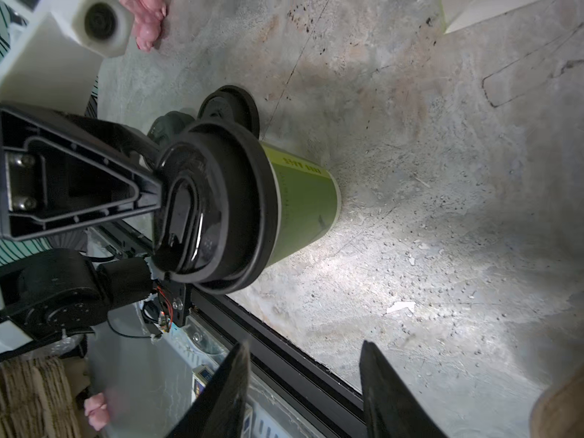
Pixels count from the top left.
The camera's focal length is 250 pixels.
- the point at 215,234 distance from viewpoint: 4.5 inches
- the point at 268,368 minus the point at 57,197 depth: 5.1 inches
- further back: the point at 499,190 or the loose black lid at 231,110: the loose black lid at 231,110
- distance from camera to the point at 371,252: 7.7 inches
- the point at 465,398 vs the point at 579,70 nearer: the point at 579,70
- Euclidean the point at 215,234–the loose black lid at 231,110: 6.8 inches
